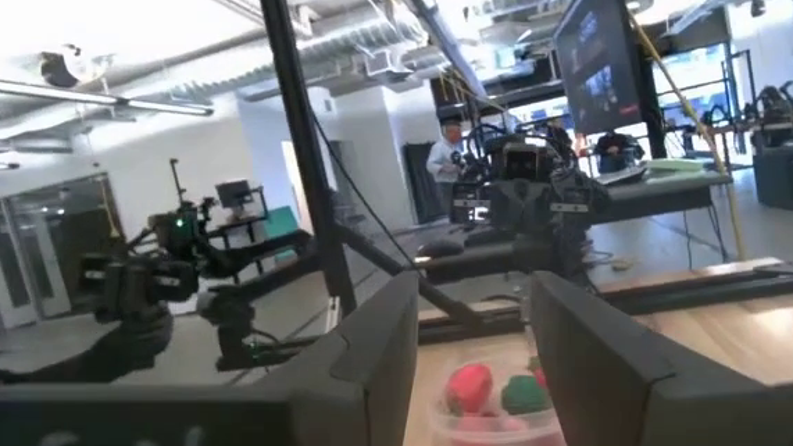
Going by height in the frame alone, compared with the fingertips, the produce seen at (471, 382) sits lower.
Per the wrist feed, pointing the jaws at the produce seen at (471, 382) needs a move down.
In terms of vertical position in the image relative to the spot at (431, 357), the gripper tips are further up.
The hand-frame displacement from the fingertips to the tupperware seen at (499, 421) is 2.0 inches to the right, 11.7 inches down and 9.7 inches forward.
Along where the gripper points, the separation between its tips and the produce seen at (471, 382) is 11.6 inches.
